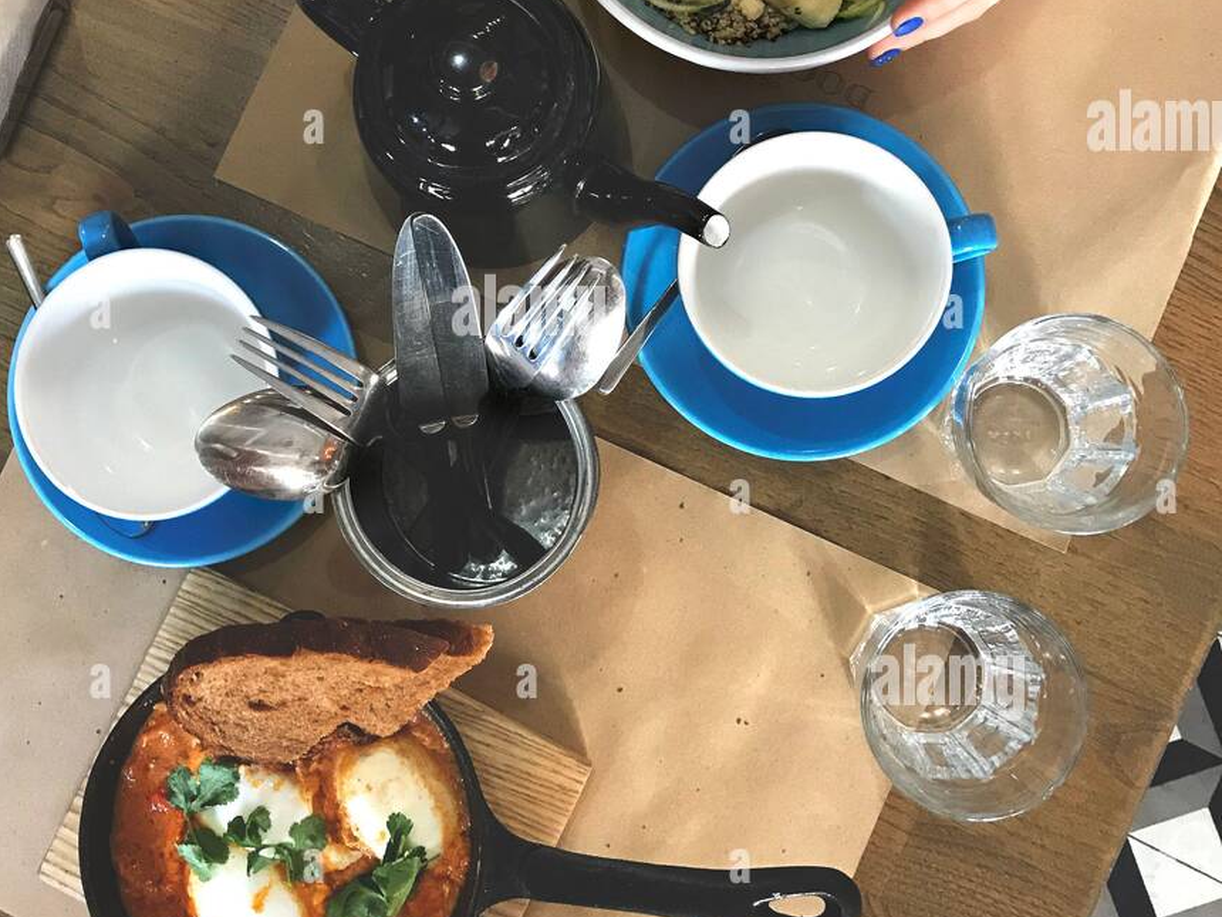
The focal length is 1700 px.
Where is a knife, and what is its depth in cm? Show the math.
Pixel: (448, 380)
Edges: (412, 218), (519, 562)
Size in pixels = √((519 - 412)² + (562 - 218)²) = 360 px
Physical size ≈ 13.7 cm
Depth = focal length · physical size / size in pixels = 1700 · 13.7 / 360 = 64.7 cm
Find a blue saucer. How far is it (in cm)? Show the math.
Pixel: (783, 410)
Edges: (725, 121), (843, 454)
Size in pixels = √((843 - 725)² + (454 - 121)²) = 353 px
Physical size ≈ 15.0 cm
Depth = focal length · physical size / size in pixels = 1700 · 15.0 / 353 = 72.2 cm
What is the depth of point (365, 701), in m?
0.711
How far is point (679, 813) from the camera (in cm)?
75.1
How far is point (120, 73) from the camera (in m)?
0.784
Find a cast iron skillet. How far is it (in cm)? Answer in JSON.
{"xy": [482, 890], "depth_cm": 72.1}
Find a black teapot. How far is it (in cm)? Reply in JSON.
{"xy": [492, 114], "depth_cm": 67.8}
